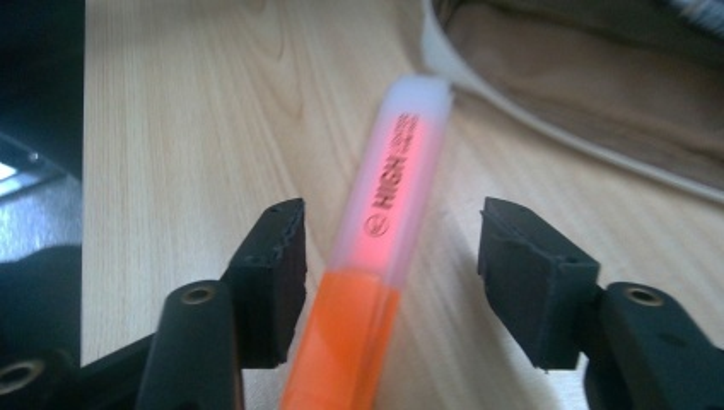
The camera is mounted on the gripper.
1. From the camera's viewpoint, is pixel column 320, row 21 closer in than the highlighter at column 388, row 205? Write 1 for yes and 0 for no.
0
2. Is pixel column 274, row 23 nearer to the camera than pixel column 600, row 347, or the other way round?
Pixel column 600, row 347
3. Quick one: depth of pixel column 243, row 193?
145 mm
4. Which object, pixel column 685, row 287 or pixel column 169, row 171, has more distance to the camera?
Pixel column 169, row 171
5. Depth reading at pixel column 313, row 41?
178 mm
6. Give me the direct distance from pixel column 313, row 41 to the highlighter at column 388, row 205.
104 mm
